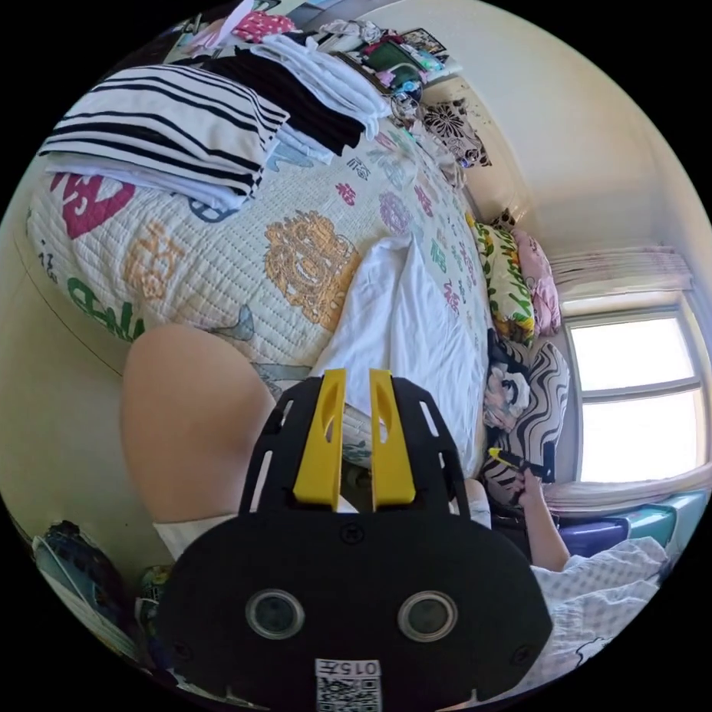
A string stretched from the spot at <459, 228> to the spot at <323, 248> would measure 78.1 cm.
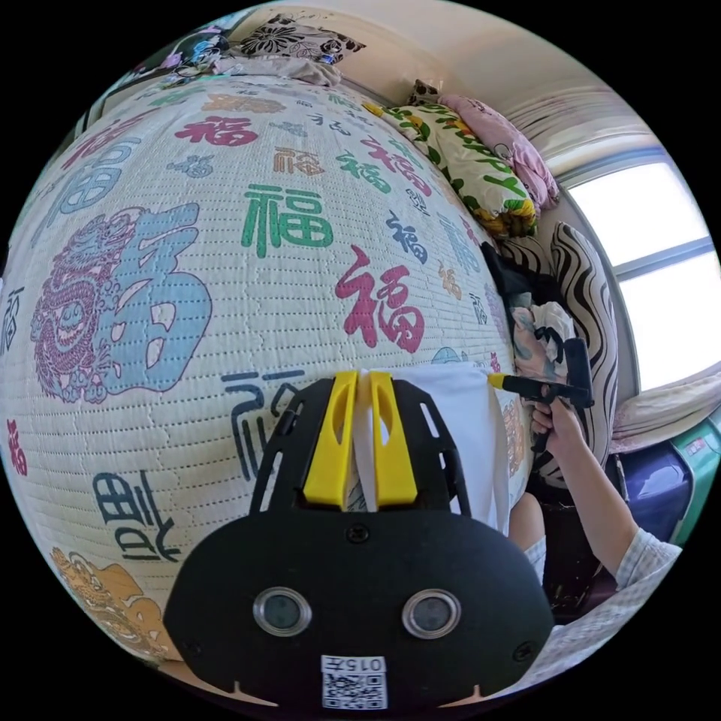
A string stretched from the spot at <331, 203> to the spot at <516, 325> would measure 45.5 cm.
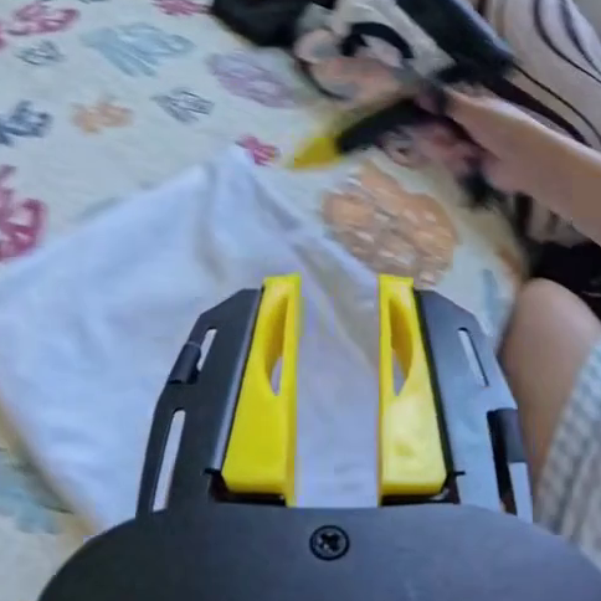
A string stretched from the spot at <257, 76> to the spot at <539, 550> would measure 46.3 cm.
